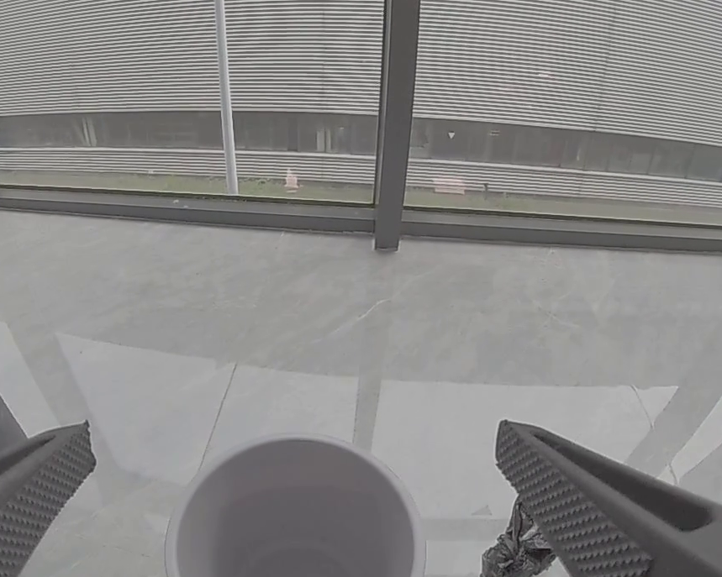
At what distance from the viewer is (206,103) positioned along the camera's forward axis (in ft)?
3.634

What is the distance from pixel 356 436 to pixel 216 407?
0.249m

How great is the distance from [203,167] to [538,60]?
1010mm

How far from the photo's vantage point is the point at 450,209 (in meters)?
1.290

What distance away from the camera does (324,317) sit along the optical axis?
0.961 m

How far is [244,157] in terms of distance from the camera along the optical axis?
3.976 ft

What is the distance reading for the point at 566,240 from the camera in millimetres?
1262

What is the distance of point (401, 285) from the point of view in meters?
1.076

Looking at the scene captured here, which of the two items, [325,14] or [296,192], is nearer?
[325,14]

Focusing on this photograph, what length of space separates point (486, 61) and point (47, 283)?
1.276m

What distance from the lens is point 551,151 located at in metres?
1.183

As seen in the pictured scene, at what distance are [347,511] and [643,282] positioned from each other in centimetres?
104.4

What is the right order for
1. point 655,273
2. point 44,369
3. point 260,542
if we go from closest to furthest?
point 260,542 → point 44,369 → point 655,273

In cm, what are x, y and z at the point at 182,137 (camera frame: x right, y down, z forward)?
(-52.9, -44.6, 117.3)

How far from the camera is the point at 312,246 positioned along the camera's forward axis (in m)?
1.181

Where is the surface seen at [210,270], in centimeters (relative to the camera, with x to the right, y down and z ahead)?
(-37.8, -3.8, 105.9)

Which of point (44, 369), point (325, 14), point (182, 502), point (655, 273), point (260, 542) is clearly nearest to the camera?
point (182, 502)

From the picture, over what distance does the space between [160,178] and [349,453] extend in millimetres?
1137

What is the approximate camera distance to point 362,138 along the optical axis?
1.168m

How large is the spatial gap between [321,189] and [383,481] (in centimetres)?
96.8

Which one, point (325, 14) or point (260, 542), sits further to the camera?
point (325, 14)

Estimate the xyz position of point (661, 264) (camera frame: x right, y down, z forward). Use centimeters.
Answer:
(90.6, -4.3, 120.8)

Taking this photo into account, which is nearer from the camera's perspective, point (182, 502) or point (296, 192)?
point (182, 502)
